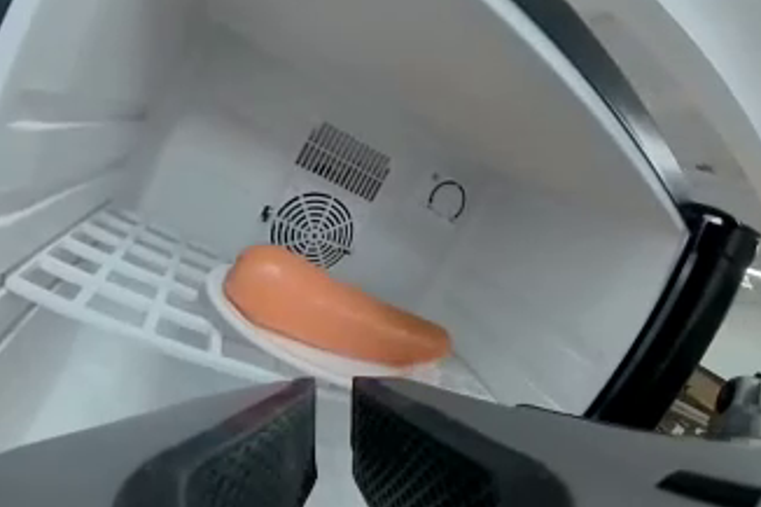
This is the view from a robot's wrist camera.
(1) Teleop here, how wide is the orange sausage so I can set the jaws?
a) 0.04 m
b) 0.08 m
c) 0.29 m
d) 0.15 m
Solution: a) 0.04 m
